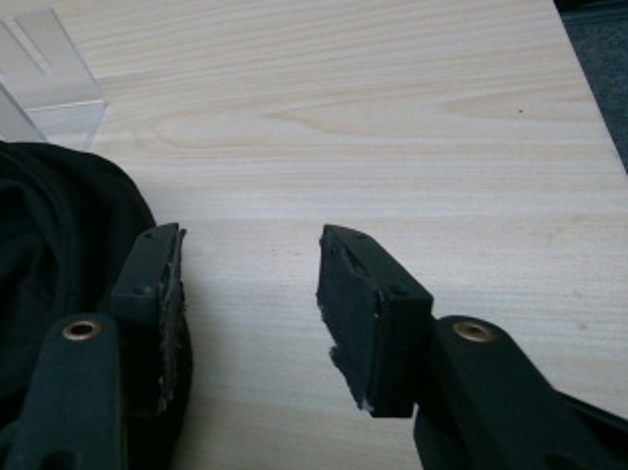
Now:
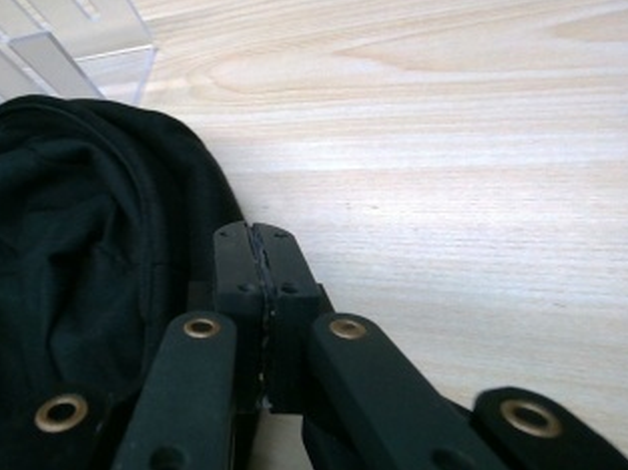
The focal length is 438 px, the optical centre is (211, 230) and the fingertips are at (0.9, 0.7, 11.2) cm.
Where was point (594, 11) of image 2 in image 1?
[476, 92]
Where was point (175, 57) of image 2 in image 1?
[124, 112]
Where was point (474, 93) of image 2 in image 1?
[383, 155]
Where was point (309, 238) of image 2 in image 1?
[238, 281]
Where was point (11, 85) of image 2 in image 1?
out of view
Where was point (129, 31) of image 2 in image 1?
[81, 86]
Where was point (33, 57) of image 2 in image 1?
out of view
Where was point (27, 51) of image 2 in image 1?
out of view
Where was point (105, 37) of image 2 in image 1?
[58, 90]
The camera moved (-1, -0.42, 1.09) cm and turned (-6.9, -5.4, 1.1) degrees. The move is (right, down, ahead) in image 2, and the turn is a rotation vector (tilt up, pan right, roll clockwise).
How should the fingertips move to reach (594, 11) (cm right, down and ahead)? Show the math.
Match in image 1: (476, 92)
Lens distortion: small
Corrected for the turn = (476, 92) rotated by (6.9, 5.4, -1.1) degrees = (548, 13)
Shift in x = 548 - 594 = -46 px
Pixels from centre = 548 - 211 = 337 px
Depth = (focal length · move right - pixels from centre · move ahead) / shift = (438 · (-1) - 337 · 1.09) / (-46) = (-438 - 367.33) / (-46) = -805.33 / (-46) = 17.5 cm
Right of the camera = (x - centre x) · depth / focal length = (594 - 211) · 17.5 / 438 = 15.3 cm
Down from the camera = (y - centre y) · depth / focal length = (11 - 230) · 17.5 / 438 = -8.8 cm
From the fingertips = (right, down, depth) - fingertips = (15.3, -8.8, 17.5) - (0.9, 0.7, 11.2) = (14.4, -9.5, 6.3) cm
Between the fingers? no
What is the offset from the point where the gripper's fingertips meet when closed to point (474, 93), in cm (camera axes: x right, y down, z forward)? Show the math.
Match in image 1: (383, 155)
Lens distortion: small
Corrected for the turn = (383, 155) rotated by (6.9, 5.4, -1.1) degrees = (437, 91)
Shift in x = 437 - 474 = -37 px
Pixels from centre = 437 - 211 = 226 px
Depth = (focal length · move right - pixels from centre · move ahead) / shift = (438 · (-1) - 226 · 1.09) / (-37) = (-438 - 246.34) / (-37) = -684.34 / (-37) = 18.5 cm
Right of the camera = (x - centre x) · depth / focal length = (474 - 211) · 18.5 / 438 = 11.1 cm
Down from the camera = (y - centre y) · depth / focal length = (93 - 230) · 18.5 / 438 = -5.8 cm
From the fingertips = (right, down, depth) - fingertips = (11.1, -5.8, 18.5) - (0.9, 0.7, 11.2) = (10.2, -6.5, 7.3) cm
Between the fingers? no
